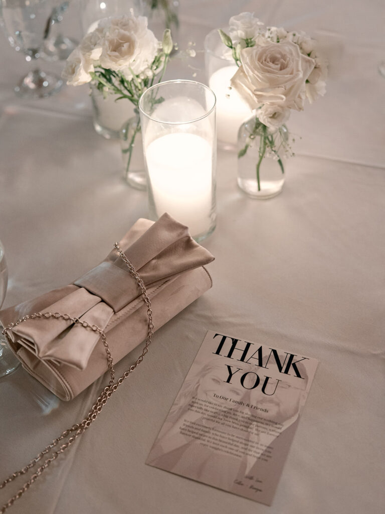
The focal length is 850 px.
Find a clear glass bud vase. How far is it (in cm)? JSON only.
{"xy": [261, 158], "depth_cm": 100.3}
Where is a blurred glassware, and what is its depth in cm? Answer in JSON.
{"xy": [223, 91], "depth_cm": 109.0}
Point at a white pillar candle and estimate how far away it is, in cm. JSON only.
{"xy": [182, 178], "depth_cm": 95.3}
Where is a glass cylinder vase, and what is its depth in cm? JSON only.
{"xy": [180, 152], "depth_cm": 95.3}
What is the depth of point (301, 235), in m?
1.016
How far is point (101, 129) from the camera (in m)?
1.176
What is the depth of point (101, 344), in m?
0.842
